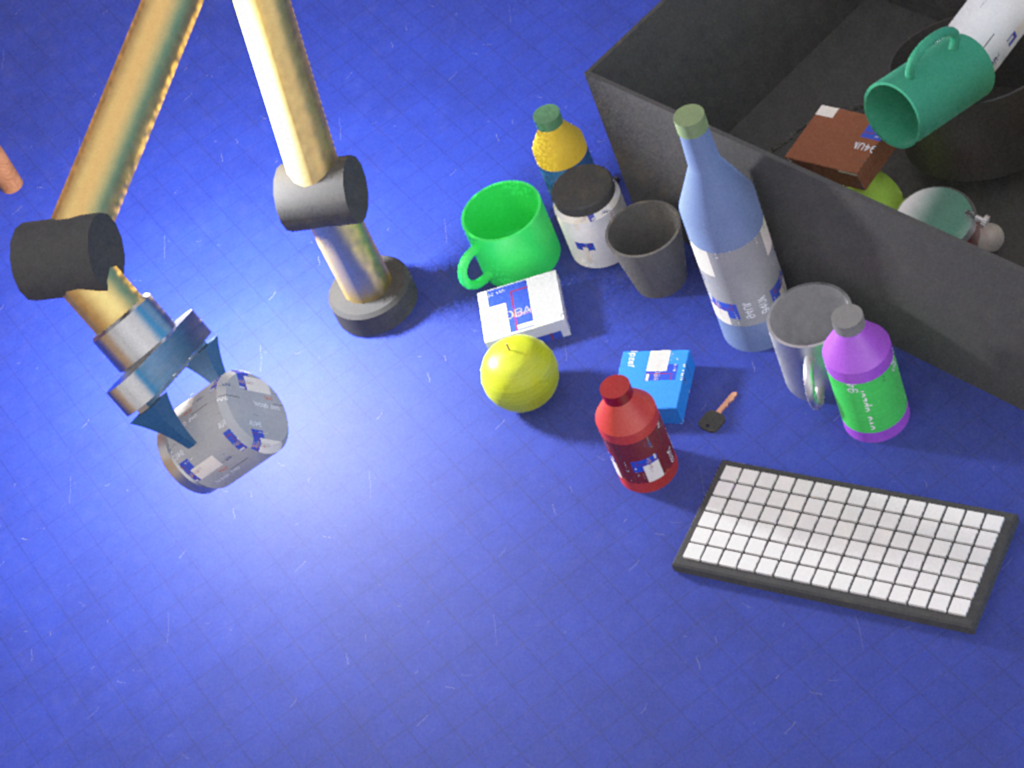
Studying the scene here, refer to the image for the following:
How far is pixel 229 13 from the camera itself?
10.196 ft

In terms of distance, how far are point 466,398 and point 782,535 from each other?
1.374 feet

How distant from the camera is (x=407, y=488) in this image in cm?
249.2

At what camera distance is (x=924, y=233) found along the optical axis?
2217mm

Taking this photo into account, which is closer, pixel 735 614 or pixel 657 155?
pixel 735 614

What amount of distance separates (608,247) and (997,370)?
1.559ft

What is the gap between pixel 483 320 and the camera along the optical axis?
8.454 feet

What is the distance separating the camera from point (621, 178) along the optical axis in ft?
8.839

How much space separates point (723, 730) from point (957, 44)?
0.710m

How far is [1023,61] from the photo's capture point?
2547 mm

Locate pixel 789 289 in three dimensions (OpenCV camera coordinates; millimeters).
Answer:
(274, -93, 2395)

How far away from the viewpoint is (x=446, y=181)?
277.7 centimetres

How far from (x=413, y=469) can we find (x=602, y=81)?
1.453 ft

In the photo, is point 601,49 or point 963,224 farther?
point 601,49

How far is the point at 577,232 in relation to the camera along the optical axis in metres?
2.569

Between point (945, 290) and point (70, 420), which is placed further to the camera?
point (70, 420)

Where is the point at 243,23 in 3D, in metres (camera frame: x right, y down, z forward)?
(-0.270, -0.363, 2.440)
